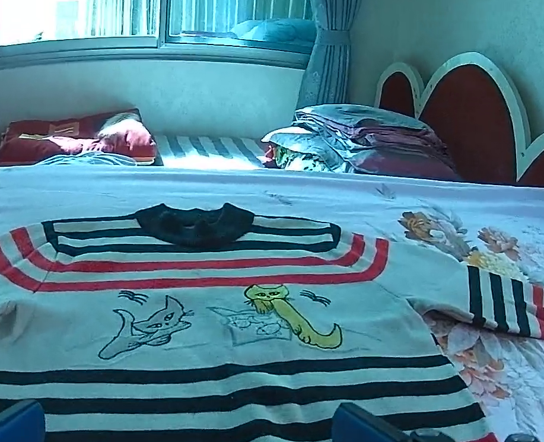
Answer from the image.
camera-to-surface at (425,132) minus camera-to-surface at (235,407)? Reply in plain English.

The surface at (425,132) is farther by 123.0 centimeters.

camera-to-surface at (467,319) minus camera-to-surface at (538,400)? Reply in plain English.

The surface at (467,319) is farther by 10.5 centimeters.

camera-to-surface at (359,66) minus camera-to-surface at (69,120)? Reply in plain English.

The surface at (359,66) is farther by 41.2 centimeters.

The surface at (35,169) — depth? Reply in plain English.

72.3 centimeters, roughly.

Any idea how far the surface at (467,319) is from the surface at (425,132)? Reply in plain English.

119.7 centimeters or so.

